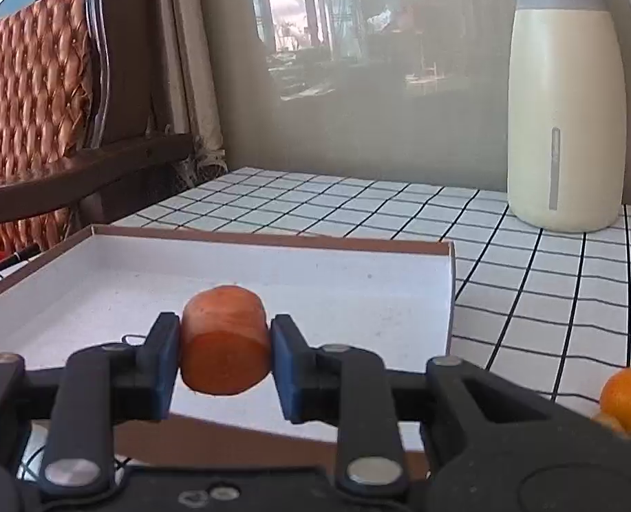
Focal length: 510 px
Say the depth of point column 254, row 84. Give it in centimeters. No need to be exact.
78 centimeters
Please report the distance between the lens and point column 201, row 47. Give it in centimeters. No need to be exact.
77 centimeters
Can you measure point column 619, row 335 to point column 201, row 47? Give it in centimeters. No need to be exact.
72 centimeters
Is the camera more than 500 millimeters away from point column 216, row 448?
no
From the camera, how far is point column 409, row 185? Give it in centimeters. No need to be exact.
65 centimeters
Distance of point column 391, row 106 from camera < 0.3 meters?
no
